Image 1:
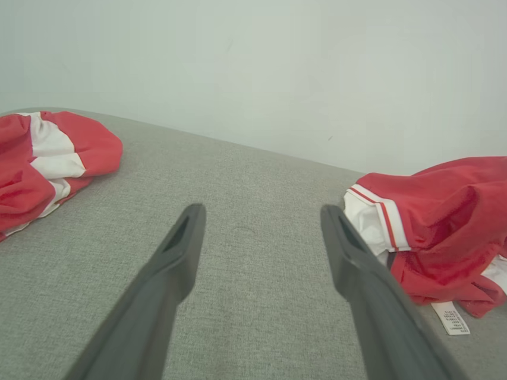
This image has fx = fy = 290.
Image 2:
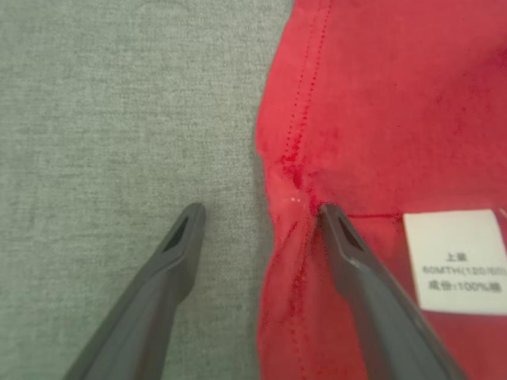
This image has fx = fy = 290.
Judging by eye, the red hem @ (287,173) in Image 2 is 10 cm from the camera.
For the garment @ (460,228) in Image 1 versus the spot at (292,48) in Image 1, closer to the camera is the garment @ (460,228) in Image 1.
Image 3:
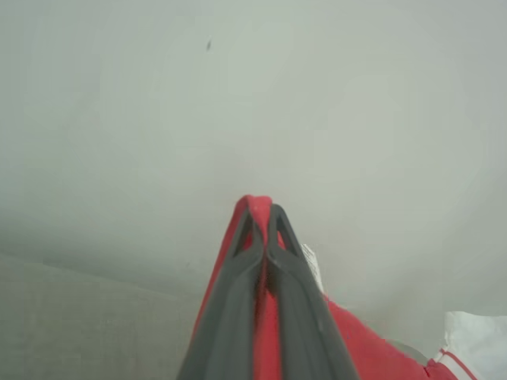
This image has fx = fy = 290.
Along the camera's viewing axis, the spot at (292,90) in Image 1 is 62 cm out.
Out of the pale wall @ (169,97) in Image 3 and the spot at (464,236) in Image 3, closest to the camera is the pale wall @ (169,97) in Image 3.
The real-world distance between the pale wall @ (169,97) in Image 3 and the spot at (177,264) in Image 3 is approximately 27 cm.
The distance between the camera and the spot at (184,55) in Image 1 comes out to 58 cm.
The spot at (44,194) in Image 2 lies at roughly 9 cm from the camera.
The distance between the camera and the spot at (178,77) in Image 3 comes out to 33 cm.
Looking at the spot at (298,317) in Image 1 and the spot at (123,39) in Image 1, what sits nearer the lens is the spot at (298,317) in Image 1.
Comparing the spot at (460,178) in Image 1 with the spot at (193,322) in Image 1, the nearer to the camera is the spot at (193,322) in Image 1.
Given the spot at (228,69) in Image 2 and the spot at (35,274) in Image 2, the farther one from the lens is the spot at (228,69) in Image 2.
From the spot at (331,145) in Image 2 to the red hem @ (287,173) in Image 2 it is 2 cm.
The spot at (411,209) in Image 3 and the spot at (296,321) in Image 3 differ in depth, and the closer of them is the spot at (296,321) in Image 3.
